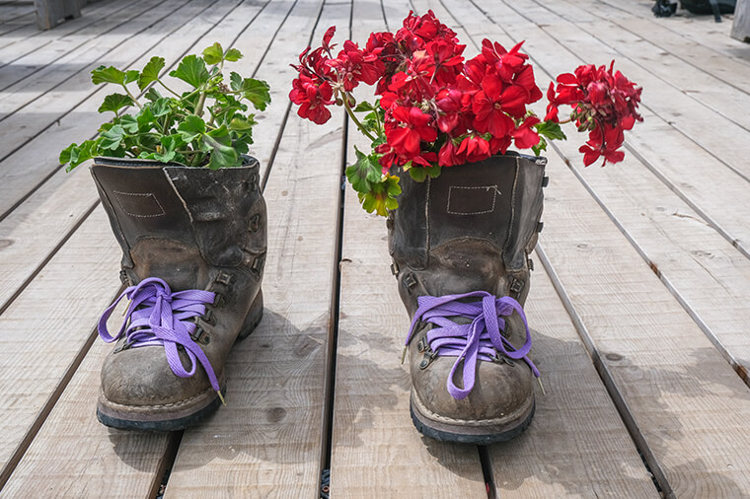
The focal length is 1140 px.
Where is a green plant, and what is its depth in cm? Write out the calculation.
Position in the image: (177, 113)
Edges: (60, 153), (269, 96)
Size in pixels = √((269 - 60)² + (153 - 96)²) = 217 px
True size ≈ 20.5 cm
Distance from the camera = focal length · true size / size in pixels = 1140 · 20.5 / 217 = 107.7 cm
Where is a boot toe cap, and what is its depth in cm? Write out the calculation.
Position in the image: (147, 379)
Edges: (102, 373), (210, 388)
Size in pixels = √((210 - 102)² + (388 - 373)²) = 109 px
True size ≈ 9.7 cm
Distance from the camera = focal length · true size / size in pixels = 1140 · 9.7 / 109 = 101.4 cm
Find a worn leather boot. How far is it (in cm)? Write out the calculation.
Position in the image: (469, 295)
Edges: (467, 441), (471, 165)
Size in pixels = √((471 - 467)² + (441 - 165)²) = 276 px
True size ≈ 25.3 cm
Distance from the camera = focal length · true size / size in pixels = 1140 · 25.3 / 276 = 104.5 cm
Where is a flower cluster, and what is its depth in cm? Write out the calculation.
Position in the image: (449, 103)
Edges: (289, 97), (638, 117)
Size in pixels = √((638 - 289)² + (117 - 97)²) = 350 px
True size ≈ 29.5 cm
Distance from the camera = focal length · true size / size in pixels = 1140 · 29.5 / 350 = 96.1 cm
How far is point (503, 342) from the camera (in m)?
1.039
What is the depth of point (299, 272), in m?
1.308
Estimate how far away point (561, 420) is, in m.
1.028
